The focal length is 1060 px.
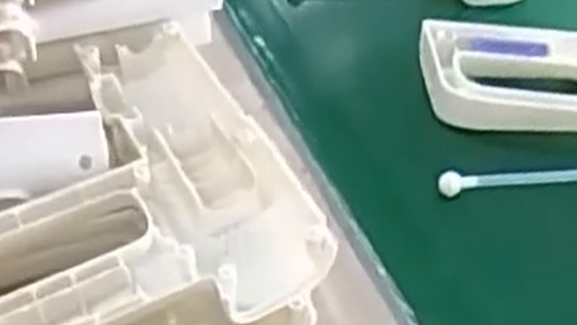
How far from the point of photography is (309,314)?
0.512 meters

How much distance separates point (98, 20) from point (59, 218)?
13.5 cm

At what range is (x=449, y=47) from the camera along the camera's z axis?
0.715 m

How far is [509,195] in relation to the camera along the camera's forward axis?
0.646m

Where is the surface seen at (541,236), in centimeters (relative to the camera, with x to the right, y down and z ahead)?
(15.1, 4.4, 63.8)

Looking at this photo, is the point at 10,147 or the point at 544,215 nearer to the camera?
the point at 10,147

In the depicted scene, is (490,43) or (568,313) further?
(490,43)

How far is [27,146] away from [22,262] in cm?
6.1

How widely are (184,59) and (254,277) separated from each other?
0.530 ft

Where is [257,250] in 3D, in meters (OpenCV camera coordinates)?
(-0.016, 0.044, 0.525)

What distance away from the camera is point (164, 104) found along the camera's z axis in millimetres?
634

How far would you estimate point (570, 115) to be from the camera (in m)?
0.676

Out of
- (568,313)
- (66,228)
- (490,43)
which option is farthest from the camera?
(490,43)

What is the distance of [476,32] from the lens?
0.717m

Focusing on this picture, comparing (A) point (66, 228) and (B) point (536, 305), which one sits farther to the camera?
(B) point (536, 305)

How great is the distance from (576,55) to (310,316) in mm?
314

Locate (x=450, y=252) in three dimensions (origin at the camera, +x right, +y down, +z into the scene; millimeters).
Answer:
(97, 54, 640)

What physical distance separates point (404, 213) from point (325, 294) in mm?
132

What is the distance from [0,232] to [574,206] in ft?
1.116

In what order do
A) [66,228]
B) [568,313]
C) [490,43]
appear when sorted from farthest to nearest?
[490,43], [568,313], [66,228]

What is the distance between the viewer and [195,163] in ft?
1.866

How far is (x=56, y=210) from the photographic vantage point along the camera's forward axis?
0.516m

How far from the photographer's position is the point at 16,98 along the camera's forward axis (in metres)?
0.620
